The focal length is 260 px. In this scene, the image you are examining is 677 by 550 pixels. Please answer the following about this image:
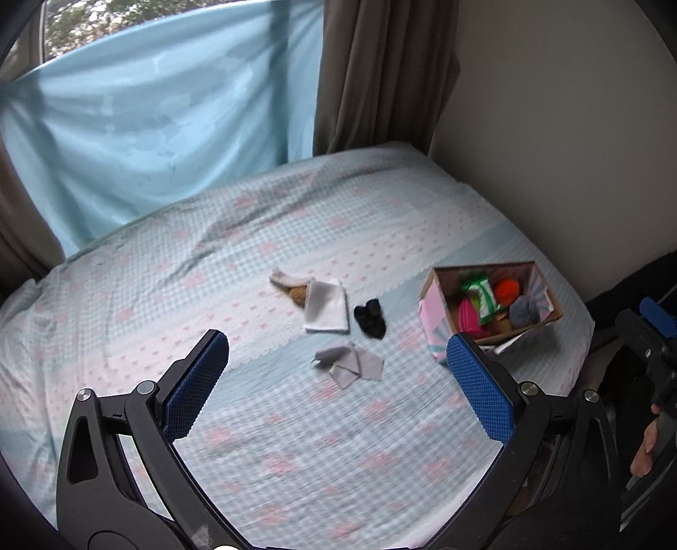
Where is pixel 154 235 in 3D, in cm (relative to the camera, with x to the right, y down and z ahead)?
(-52.5, -7.1, 60.1)

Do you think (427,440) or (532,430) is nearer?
(532,430)

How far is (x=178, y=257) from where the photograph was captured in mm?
566

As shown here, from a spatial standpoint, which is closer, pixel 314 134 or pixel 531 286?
pixel 531 286

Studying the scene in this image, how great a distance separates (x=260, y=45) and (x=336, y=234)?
73.0 centimetres

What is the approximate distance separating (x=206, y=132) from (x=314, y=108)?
419 millimetres

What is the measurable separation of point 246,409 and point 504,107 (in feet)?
3.922

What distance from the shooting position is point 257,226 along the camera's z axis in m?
0.656

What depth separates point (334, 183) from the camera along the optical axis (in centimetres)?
76.9

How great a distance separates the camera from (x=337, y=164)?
0.797 meters

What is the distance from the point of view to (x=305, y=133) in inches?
38.53

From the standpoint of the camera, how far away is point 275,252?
61.2cm

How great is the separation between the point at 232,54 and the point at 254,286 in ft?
2.538

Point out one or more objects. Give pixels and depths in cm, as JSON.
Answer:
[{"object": "bed", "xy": [295, 444], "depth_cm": 35.5}]

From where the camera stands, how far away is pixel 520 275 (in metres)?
0.549

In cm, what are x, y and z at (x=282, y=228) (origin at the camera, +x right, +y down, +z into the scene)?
(-14.9, -8.5, 66.4)

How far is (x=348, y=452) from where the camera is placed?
0.351 metres

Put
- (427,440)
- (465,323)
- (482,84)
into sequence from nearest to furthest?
1. (427,440)
2. (465,323)
3. (482,84)
